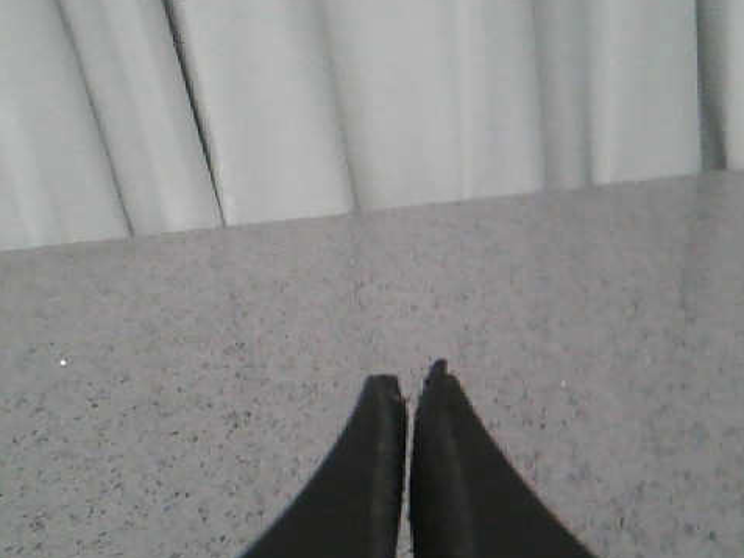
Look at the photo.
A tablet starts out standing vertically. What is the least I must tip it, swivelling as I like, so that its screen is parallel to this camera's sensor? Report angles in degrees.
28
